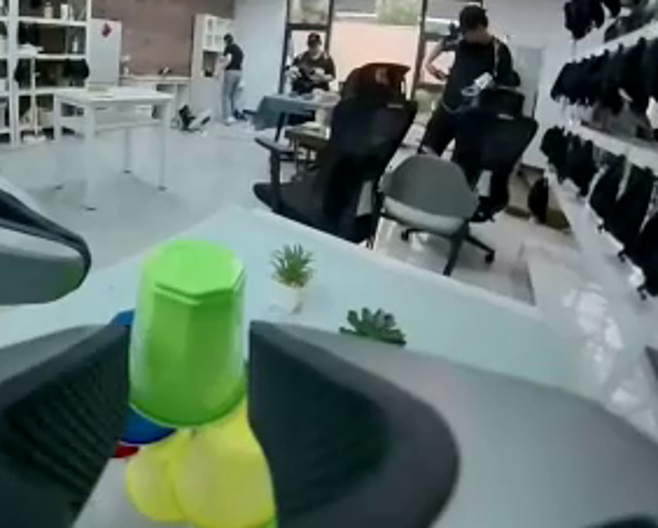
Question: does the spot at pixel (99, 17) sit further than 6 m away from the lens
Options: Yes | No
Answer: No

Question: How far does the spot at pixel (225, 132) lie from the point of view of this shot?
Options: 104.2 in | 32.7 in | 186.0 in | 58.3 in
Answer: 186.0 in

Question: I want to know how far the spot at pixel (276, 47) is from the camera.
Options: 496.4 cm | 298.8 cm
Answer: 496.4 cm

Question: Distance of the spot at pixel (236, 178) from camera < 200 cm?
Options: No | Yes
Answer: No

